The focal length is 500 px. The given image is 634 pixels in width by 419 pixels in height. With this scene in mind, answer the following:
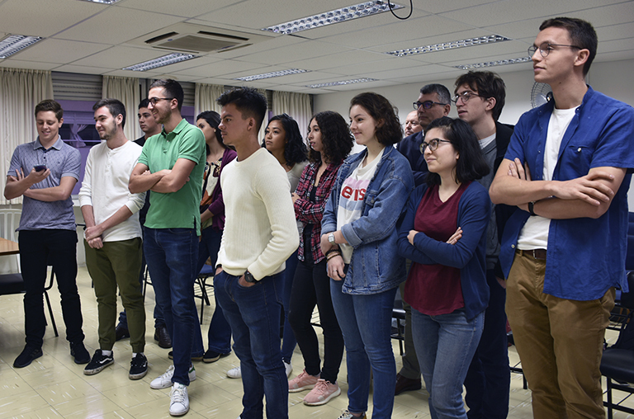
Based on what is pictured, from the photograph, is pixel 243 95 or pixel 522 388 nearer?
pixel 243 95

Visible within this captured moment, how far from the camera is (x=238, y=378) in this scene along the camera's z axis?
317 centimetres

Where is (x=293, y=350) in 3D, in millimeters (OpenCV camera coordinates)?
(-158, 952, 3385)

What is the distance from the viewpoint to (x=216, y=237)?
345cm

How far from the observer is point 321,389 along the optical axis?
2826mm

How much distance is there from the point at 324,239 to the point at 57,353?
2.48 metres

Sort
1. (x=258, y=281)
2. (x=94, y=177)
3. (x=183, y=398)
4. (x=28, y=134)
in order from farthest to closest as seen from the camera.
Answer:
1. (x=28, y=134)
2. (x=94, y=177)
3. (x=183, y=398)
4. (x=258, y=281)

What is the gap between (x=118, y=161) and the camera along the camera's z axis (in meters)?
3.19

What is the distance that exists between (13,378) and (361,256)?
8.20 feet

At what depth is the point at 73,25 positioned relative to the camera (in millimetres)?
4484

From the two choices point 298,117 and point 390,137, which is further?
point 298,117

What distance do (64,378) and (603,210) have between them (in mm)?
3145

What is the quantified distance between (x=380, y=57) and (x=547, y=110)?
14.8ft

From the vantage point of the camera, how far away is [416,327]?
6.60ft

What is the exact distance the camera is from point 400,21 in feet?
14.6

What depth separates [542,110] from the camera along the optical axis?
1826 millimetres

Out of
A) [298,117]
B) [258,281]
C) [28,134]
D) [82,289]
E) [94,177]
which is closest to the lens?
[258,281]

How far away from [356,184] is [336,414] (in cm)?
128

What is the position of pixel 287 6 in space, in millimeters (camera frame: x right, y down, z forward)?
(-233, -1619, 4008)

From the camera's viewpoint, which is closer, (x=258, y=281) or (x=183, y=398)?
(x=258, y=281)

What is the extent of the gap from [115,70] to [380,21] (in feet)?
13.2

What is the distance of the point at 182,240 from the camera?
2.78m

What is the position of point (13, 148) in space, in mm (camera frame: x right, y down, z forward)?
(-3967, -804, 6586)
